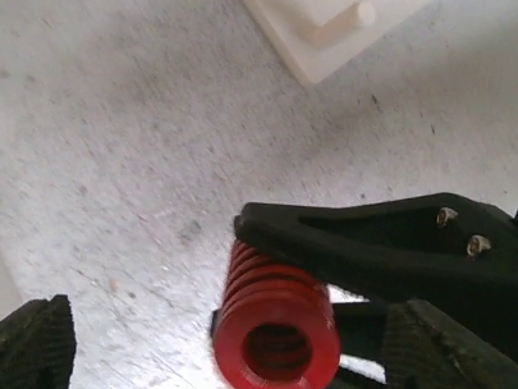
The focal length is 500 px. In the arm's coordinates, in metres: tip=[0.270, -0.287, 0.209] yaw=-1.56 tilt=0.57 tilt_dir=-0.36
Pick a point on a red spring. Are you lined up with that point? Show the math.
Red spring: pixel (278, 346)
Going straight down, the gripper lands at: (158, 238)
Offset right in the picture ≈ 0.018 m
Offset up in the picture ≈ -0.012 m
Picture right, in the arm's axes = (cos(yaw), sin(yaw)) = (cos(-1.56), sin(-1.56)) = (0.011, -1.000)
Picture up, in the arm's axes = (-sin(yaw), cos(yaw)) = (1.000, 0.011)
Move = offset right * picture right + offset up * picture up = 0.018 * (0.011, -1.000) + (-0.012) * (1.000, 0.011) = (-0.012, -0.018) m
Goal = tip + move = (0.270, -0.287) + (-0.012, -0.018) = (0.258, -0.305) m
Distance to move = sqrt((-0.012)^2 + (-0.018)^2) = 0.022 m
Lined up (within 0.02 m)? 0.022 >= 0.02, so no
